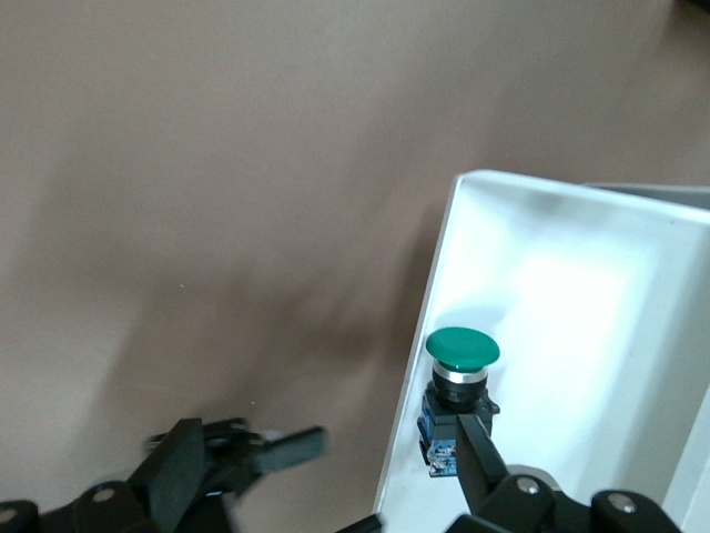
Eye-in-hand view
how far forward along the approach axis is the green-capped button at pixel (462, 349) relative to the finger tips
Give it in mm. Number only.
61
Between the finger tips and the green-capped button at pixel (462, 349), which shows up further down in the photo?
the finger tips
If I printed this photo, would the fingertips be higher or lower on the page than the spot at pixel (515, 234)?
lower
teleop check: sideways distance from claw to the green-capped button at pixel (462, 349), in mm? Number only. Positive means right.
66
